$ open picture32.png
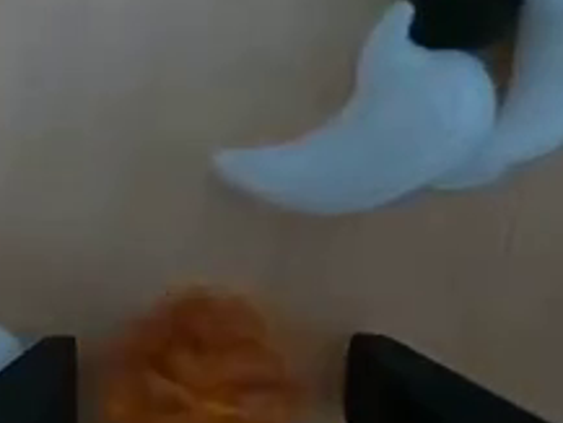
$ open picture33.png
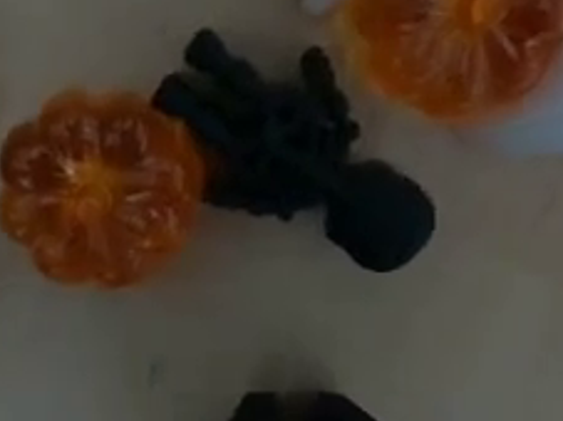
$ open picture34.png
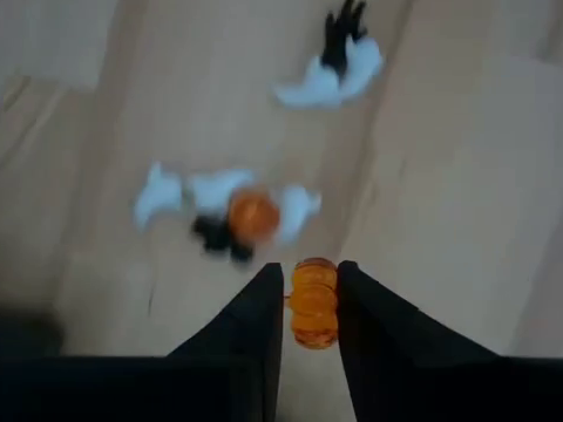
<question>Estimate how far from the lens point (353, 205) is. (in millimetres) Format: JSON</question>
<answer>{"result_mm": 204}</answer>
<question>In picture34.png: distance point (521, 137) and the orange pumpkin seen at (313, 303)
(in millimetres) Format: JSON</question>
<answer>{"result_mm": 177}</answer>
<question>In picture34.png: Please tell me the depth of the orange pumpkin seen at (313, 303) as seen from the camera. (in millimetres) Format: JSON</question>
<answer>{"result_mm": 94}</answer>
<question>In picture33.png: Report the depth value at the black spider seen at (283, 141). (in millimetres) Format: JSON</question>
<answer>{"result_mm": 85}</answer>
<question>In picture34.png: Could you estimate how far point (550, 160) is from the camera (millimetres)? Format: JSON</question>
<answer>{"result_mm": 211}</answer>
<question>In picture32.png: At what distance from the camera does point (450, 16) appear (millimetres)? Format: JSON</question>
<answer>{"result_mm": 101}</answer>
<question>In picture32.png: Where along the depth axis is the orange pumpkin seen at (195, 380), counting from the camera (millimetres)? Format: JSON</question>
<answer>{"result_mm": 105}</answer>
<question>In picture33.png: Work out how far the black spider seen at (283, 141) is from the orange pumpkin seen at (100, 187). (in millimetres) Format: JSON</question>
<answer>{"result_mm": 19}</answer>
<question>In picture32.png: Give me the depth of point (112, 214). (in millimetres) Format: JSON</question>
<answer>{"result_mm": 106}</answer>
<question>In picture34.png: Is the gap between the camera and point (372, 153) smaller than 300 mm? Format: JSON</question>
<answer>{"result": true}</answer>
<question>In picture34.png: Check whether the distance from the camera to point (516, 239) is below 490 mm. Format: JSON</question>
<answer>{"result": true}</answer>
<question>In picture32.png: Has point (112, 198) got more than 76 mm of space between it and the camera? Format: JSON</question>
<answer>{"result": true}</answer>
